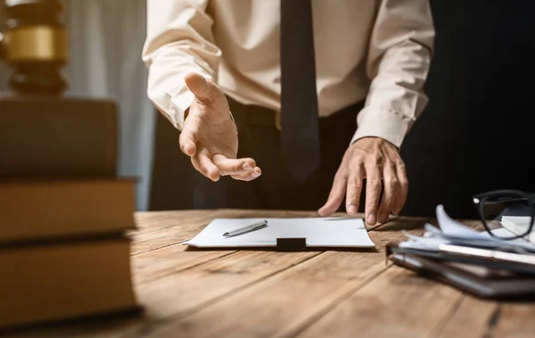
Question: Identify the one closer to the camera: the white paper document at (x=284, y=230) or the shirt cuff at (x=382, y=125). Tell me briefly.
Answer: The white paper document, it seems.

